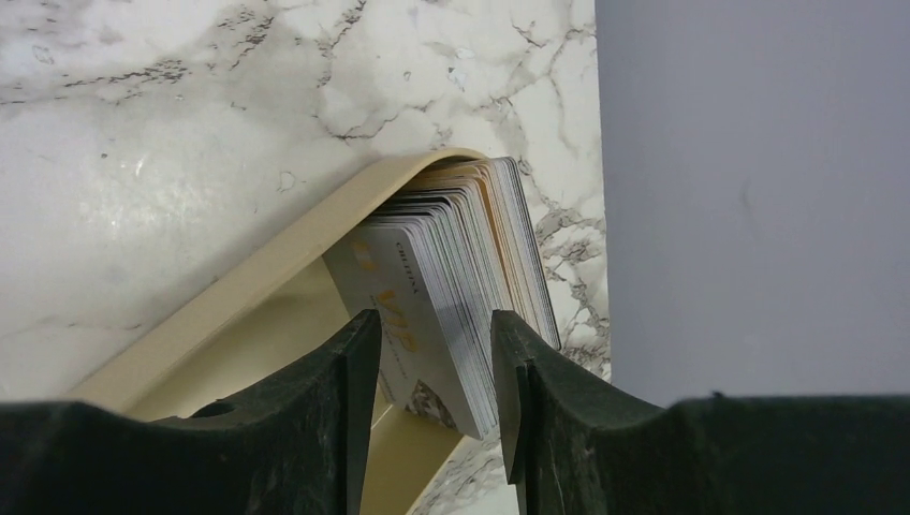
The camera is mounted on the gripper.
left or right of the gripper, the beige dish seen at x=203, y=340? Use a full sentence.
Measured against the claw, the beige dish lies left.
